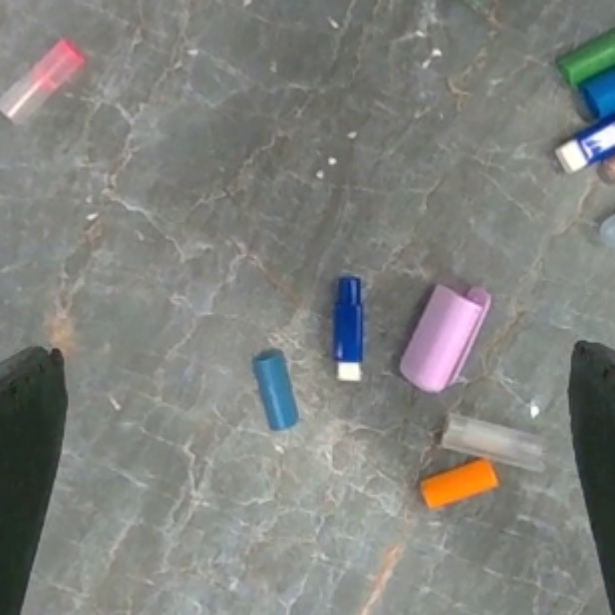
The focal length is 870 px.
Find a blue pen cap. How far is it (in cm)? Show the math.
Position in the image: (271, 361)
Opposite edges: (266, 350), (285, 428)
Size in pixels = sqrt((285 - 266)**2 + (428 - 350)**2) = 80 px
Real size ~ 3.3 cm
Distance = focal length * real size / size in pixels = 870 * 3.3 / 80 = 35.9 cm
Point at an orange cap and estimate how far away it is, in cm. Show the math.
Position in the image: (471, 479)
Opposite edges: (425, 496), (493, 471)
Size in pixels = sqrt((493 - 425)**2 + (496 - 471)**2) = 72 px
Real size ~ 2.9 cm
Distance = focal length * real size / size in pixels = 870 * 2.9 / 72 = 35.0 cm
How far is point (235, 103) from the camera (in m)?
0.355
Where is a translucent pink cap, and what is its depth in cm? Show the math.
Position in the image: (59, 65)
Opposite edges: (5, 116), (76, 48)
Size in pixels = sqrt((76 - 5)**2 + (116 - 48)**2) = 98 px
Real size ~ 4.0 cm
Distance = focal length * real size / size in pixels = 870 * 4.0 / 98 = 35.5 cm
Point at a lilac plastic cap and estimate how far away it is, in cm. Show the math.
Position in the image: (443, 341)
Opposite edges: (421, 388), (464, 293)
Size in pixels = sqrt((464 - 421)**2 + (388 - 293)**2) = 104 px
Real size ~ 4.1 cm
Distance = focal length * real size / size in pixels = 870 * 4.1 / 104 = 34.3 cm
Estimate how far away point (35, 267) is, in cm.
36.3
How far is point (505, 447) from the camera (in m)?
0.352
